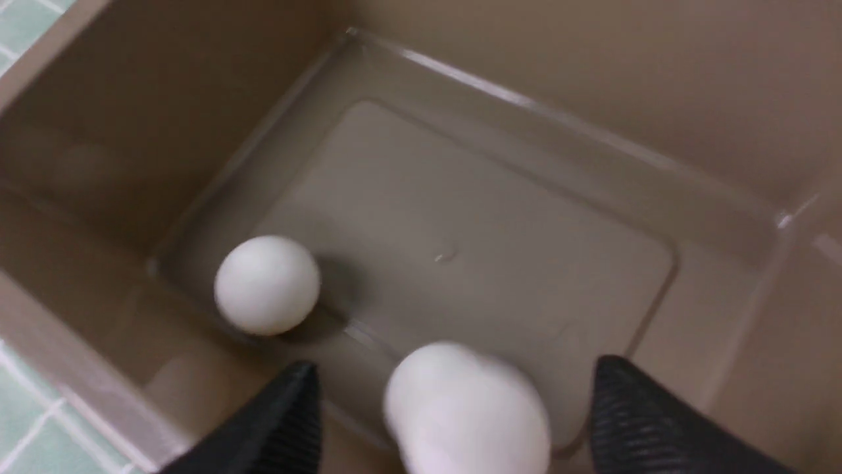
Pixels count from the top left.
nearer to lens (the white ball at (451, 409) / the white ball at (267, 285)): the white ball at (451, 409)
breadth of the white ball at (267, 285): 40 mm
